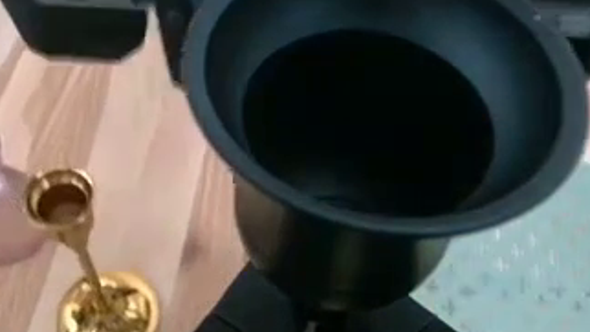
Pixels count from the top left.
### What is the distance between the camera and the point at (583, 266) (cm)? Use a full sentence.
The point at (583, 266) has a depth from the camera of 27.8 cm.

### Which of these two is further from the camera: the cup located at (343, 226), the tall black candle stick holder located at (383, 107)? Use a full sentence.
Between the cup located at (343, 226) and the tall black candle stick holder located at (383, 107), the one lying at greater depth is the tall black candle stick holder.

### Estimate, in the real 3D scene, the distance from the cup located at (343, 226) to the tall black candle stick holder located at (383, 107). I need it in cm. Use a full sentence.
Measured in 3D, the distance from the cup located at (343, 226) to the tall black candle stick holder located at (383, 107) is 3.4 cm.

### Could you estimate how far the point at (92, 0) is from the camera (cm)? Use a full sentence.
The z-distance from the camera to the point at (92, 0) is 16.8 cm.

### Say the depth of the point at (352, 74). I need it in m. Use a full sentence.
The estimated depth of the point at (352, 74) from the camera is 0.084 m.

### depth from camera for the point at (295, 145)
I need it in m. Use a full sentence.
The range from the camera to the point at (295, 145) is 0.089 m.

